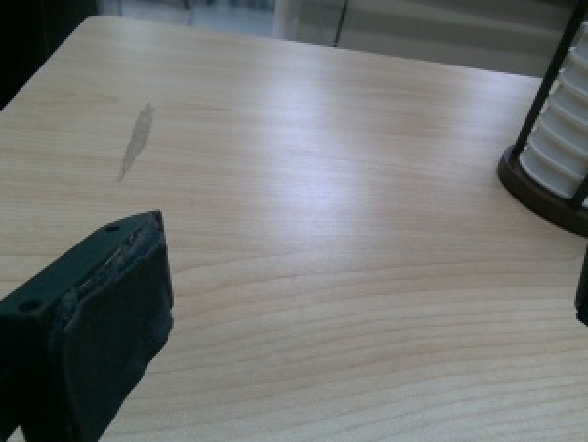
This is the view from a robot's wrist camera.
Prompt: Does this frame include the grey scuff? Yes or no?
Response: yes

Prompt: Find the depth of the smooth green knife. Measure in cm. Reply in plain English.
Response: There isn't a smooth green knife in this view.

